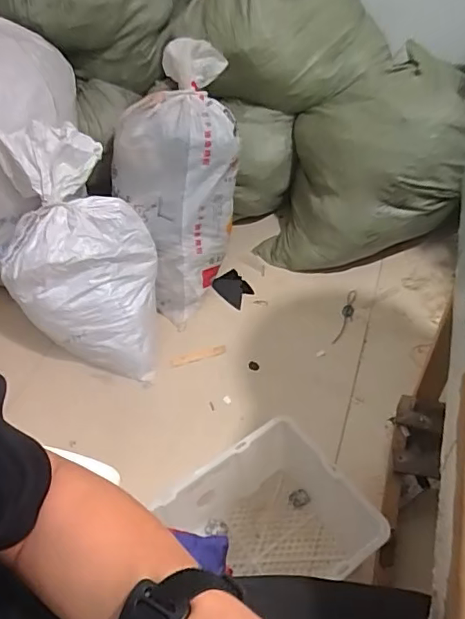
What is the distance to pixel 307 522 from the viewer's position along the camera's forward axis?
1047 millimetres

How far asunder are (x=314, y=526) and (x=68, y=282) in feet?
2.507

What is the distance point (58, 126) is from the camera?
1233 millimetres

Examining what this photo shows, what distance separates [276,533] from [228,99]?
1161mm

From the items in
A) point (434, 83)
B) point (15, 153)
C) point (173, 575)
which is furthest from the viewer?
point (434, 83)

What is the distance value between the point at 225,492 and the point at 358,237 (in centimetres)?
74.6

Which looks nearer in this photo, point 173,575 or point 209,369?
point 173,575

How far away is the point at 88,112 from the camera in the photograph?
146.3 centimetres

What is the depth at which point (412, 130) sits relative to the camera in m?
1.243

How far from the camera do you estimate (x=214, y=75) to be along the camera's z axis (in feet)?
4.439

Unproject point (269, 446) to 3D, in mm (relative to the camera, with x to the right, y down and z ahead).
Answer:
(81, 297, 1111)

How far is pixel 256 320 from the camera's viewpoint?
1396 mm

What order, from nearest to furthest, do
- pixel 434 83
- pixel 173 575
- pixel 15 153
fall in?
pixel 173 575
pixel 15 153
pixel 434 83

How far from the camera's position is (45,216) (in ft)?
4.033

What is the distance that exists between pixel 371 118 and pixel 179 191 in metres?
0.507

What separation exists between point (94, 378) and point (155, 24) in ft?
3.216

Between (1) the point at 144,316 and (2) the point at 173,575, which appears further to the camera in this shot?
(1) the point at 144,316

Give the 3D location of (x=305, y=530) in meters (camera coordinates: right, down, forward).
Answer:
(0.147, 0.450, 1.040)

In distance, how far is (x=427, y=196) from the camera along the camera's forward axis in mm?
1312

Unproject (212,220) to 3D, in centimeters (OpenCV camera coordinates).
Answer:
(-5.3, -23.7, 137.7)

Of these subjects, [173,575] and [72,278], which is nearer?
[173,575]

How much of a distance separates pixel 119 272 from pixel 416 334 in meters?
0.774

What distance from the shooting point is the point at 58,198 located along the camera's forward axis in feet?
4.187
